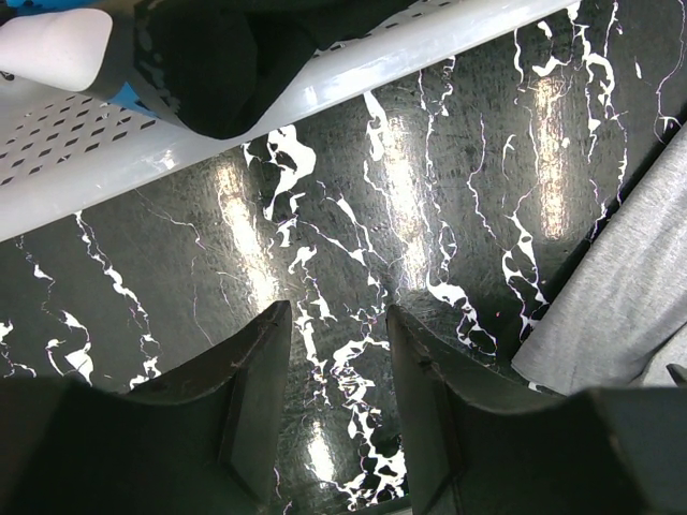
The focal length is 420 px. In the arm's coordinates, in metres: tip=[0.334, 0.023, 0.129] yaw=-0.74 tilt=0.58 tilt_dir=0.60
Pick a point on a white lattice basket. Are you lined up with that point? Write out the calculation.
White lattice basket: pixel (75, 150)
Spot straight below the gripper: (313, 236)
Error right in the image ≈ -0.089 m
Error up in the image ≈ 0.056 m
Image right, in the arm's axes = (cos(yaw), sin(yaw)) = (cos(-0.74), sin(-0.74)) = (0.738, -0.674)
Image up, in the arm's axes = (-sin(yaw), cos(yaw)) = (0.674, 0.738)
Move = error right × image right + error up × image up = -0.089 × (0.738, -0.674) + 0.056 × (0.674, 0.738) = (-0.028, 0.101) m
Target = tip + move = (0.334, 0.023) + (-0.028, 0.101) = (0.306, 0.124) m
Distance to move = √((-0.028)² + 0.101²) = 0.105 m
Lined up (within 0.02 m)? 0.105 ≥ 0.02, so no
